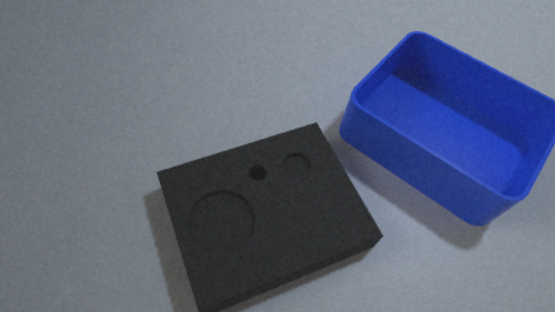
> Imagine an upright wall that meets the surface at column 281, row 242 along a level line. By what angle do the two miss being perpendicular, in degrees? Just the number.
0
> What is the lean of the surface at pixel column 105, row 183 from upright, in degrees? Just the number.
90
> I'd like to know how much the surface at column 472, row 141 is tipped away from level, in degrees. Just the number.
0
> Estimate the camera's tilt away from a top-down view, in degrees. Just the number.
33
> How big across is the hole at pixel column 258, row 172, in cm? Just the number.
1.1
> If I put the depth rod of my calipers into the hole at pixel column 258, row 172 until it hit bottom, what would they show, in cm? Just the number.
1.4
